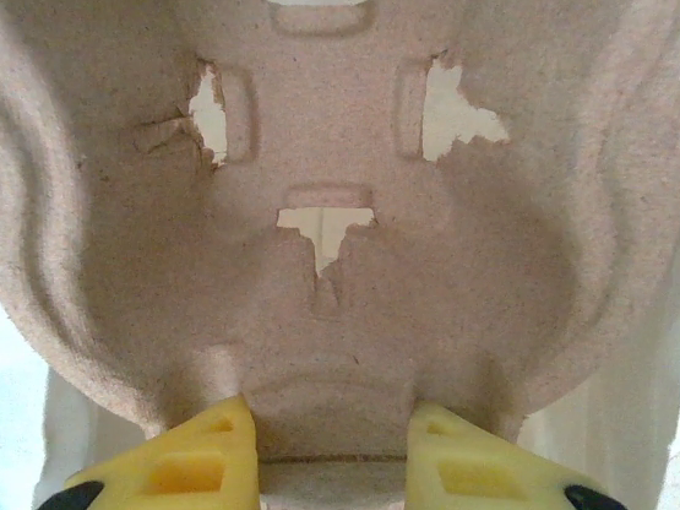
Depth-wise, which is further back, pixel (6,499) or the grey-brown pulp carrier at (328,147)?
Pixel (6,499)
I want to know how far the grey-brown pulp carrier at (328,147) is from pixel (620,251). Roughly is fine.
56 millimetres
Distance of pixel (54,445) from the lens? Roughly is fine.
376 millimetres
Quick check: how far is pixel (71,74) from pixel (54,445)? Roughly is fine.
404 millimetres
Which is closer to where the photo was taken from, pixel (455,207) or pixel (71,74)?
Pixel (71,74)
